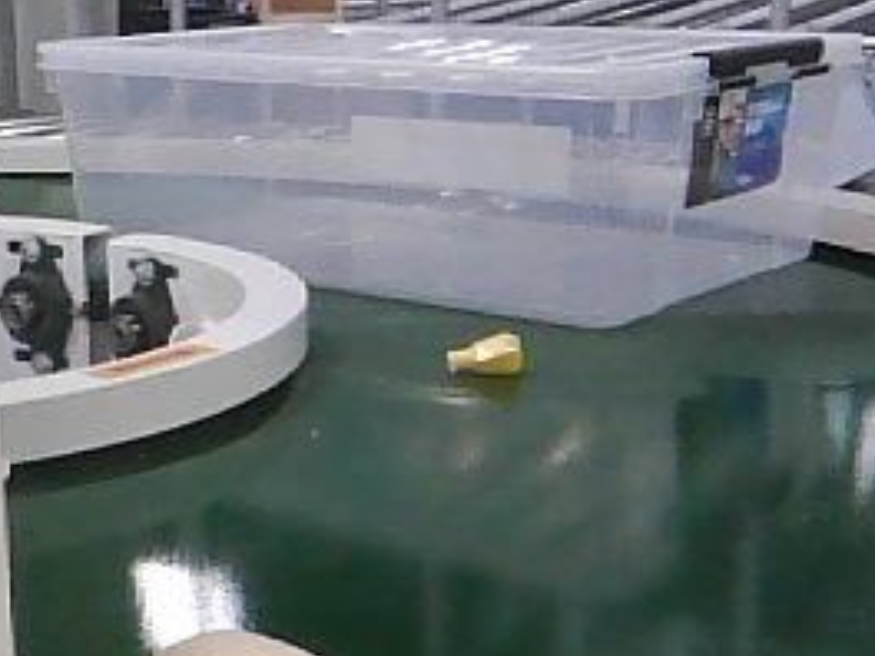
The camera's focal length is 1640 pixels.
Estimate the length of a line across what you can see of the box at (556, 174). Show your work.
Actual size ~ 62.4 cm
Edge pixels: (74, 162), (836, 182)
Size in pixels = sqrt((836 - 74)**2 + (182 - 162)**2) = 762 px
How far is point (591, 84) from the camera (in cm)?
104.4
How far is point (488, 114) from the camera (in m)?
1.119
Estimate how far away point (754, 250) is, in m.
1.222
